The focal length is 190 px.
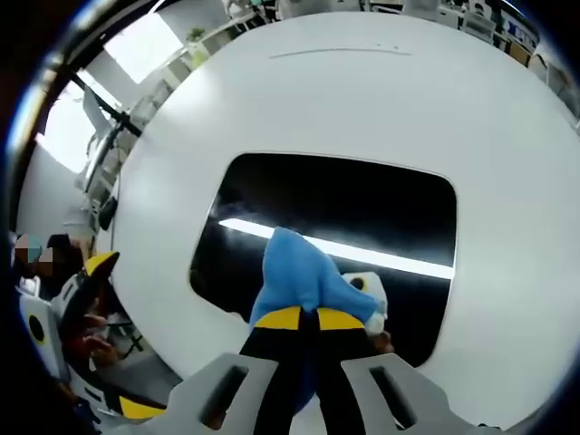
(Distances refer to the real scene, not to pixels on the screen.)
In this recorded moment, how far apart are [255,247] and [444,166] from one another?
0.191 metres

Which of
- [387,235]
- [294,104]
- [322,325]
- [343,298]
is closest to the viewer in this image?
[322,325]

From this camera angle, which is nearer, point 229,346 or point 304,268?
point 304,268

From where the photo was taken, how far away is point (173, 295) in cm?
17.6

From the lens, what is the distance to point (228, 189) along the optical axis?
0.189m

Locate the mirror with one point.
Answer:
(344, 217)

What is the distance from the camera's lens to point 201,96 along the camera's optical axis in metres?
0.333

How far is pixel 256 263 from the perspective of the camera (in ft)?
0.505

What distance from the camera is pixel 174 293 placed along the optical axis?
176 millimetres

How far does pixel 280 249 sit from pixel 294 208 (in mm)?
46

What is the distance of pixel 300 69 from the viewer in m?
0.252

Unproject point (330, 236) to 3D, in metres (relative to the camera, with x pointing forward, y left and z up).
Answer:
(0.144, -0.023, -0.011)

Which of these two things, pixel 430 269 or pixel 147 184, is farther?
pixel 147 184

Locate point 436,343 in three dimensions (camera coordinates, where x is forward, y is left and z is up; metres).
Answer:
(0.096, -0.104, -0.094)

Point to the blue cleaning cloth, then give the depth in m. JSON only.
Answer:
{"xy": [304, 275], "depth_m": 0.115}

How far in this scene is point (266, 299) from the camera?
121 mm

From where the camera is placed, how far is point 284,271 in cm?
12.0

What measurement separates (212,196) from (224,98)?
0.225 m

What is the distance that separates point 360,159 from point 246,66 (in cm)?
39.5
